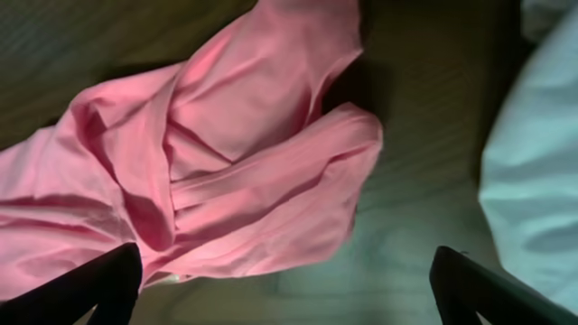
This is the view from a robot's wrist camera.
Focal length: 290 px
Query: How far left or right should I steer the arm to line up with the pink cloth seen at (193, 162)? A rough figure will do.
Result: 8 centimetres left.
Query: Is the pink cloth seen at (193, 162) still farther away than 7 centimetres along the line the tool tip is pointing?
Result: Yes.
Query: Give me the fingertip distance to the white garment seen at (528, 194). A rough figure will do.
Result: 15 centimetres.
